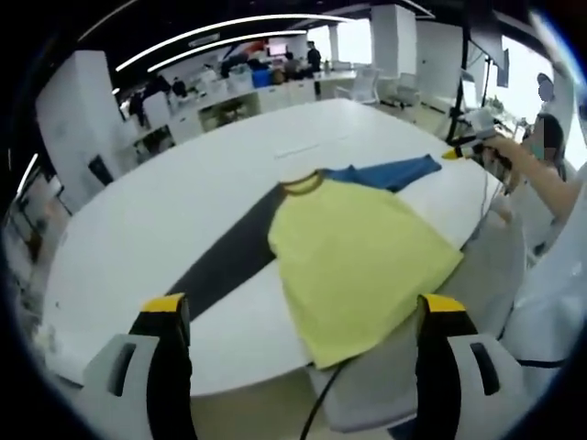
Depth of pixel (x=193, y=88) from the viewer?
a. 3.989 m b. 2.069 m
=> a
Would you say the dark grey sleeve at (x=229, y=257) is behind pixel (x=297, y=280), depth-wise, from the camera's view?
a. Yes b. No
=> a
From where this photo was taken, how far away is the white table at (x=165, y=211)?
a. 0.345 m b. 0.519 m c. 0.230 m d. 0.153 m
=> b
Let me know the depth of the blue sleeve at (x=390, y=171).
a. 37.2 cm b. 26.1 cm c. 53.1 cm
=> c
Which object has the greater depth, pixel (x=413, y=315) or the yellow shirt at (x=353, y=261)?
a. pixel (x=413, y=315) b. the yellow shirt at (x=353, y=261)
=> b
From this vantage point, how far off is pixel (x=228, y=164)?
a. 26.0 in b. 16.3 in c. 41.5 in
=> a
